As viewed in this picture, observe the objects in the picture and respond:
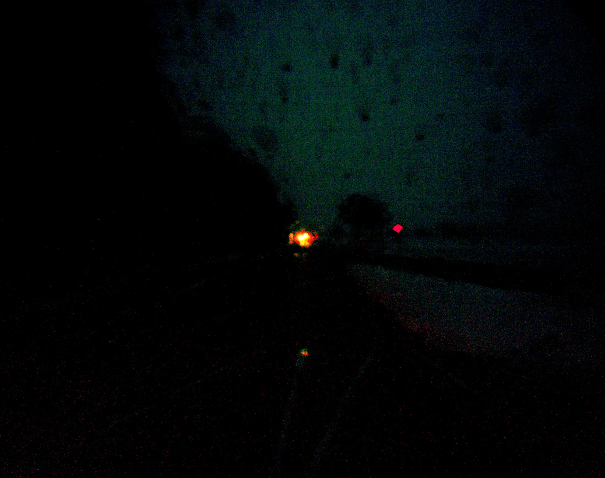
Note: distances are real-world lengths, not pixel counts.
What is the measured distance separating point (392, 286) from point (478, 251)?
13.7 meters

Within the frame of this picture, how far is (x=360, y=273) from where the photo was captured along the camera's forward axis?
9.02 meters

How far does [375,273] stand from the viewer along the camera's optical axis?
868 cm

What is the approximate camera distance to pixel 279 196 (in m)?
47.6

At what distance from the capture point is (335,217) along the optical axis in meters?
44.8

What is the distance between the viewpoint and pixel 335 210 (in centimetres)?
4637

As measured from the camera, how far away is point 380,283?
274 inches

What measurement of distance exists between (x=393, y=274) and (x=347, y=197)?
33449 millimetres

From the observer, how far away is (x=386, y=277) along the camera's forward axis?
308 inches

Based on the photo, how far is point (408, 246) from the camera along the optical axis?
22.5 metres

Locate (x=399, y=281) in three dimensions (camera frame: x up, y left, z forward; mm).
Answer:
(-1316, -3165, 7045)

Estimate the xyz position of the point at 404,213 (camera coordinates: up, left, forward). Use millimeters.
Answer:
(2449, -8844, 18703)

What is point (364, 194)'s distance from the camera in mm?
33959

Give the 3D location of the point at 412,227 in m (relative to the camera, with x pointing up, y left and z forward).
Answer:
(1.18, -9.45, 18.40)
